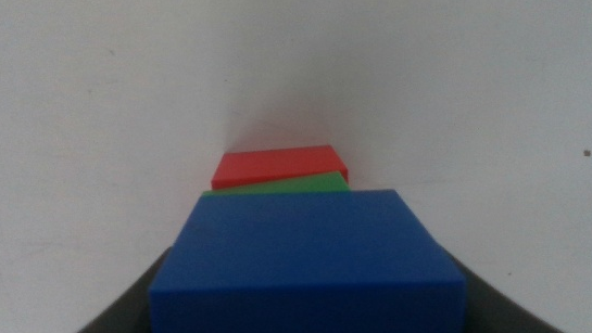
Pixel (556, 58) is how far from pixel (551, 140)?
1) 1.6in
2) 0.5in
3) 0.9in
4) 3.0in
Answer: 1) 1.6in
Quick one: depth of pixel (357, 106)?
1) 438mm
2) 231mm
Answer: 2) 231mm
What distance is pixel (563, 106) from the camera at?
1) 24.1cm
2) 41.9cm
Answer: 1) 24.1cm
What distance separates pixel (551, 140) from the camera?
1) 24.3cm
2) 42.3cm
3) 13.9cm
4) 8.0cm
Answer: 1) 24.3cm
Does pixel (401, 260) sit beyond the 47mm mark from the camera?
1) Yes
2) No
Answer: 1) Yes
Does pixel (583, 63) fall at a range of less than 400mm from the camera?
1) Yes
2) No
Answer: 1) Yes
